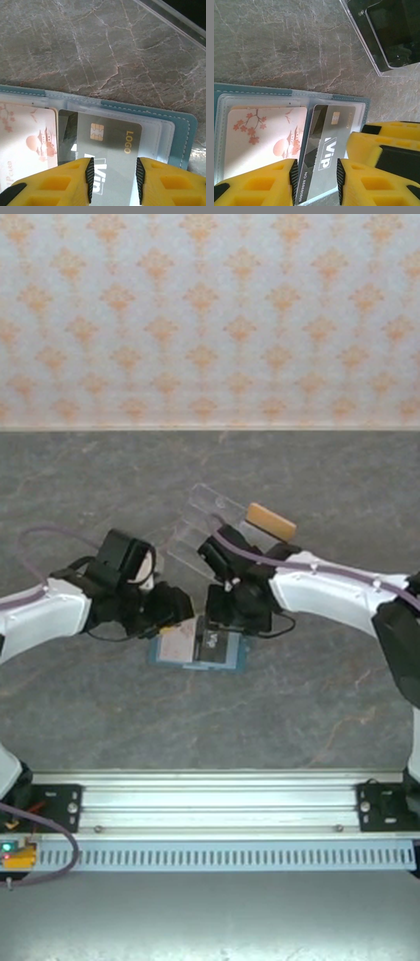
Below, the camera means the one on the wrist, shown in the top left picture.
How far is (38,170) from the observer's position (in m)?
0.132

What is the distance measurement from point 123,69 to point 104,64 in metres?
0.013

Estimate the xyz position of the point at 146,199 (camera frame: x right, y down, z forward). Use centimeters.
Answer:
(1.8, 4.0, 6.8)

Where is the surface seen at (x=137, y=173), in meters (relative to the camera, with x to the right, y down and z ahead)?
(0.019, 0.038, 0.089)

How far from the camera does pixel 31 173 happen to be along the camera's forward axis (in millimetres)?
135

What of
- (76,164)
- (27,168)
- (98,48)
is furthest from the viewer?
(27,168)

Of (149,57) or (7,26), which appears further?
(7,26)

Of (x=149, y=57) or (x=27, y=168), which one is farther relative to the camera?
(x=27, y=168)

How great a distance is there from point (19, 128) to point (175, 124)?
108mm

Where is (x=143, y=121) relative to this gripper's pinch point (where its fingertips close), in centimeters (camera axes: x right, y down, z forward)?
(1.7, -2.4, 0.4)

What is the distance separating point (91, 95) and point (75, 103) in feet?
0.038

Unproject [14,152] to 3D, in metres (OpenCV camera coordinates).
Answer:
(-0.069, 0.038, 0.134)

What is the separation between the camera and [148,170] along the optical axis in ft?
0.237

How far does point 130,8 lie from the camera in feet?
0.296

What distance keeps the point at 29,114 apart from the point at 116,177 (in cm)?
7.4

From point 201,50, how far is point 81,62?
7.0 cm

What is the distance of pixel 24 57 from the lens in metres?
0.123

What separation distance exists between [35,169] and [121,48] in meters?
0.110

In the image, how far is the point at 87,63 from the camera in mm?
108

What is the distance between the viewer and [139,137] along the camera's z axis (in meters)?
0.100

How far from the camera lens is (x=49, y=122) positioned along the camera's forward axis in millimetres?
118

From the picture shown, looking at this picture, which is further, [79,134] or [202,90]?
[79,134]

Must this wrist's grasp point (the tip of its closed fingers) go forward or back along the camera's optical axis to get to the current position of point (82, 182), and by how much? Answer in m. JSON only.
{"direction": "back", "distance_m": 0.026}

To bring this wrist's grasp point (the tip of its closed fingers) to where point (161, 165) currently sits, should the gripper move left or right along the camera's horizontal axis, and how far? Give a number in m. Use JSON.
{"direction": "right", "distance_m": 0.020}

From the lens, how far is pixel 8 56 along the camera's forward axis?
12.8 cm

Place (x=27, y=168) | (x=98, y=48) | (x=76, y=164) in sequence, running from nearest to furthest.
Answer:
(x=76, y=164) → (x=98, y=48) → (x=27, y=168)

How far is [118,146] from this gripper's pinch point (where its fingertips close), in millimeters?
14
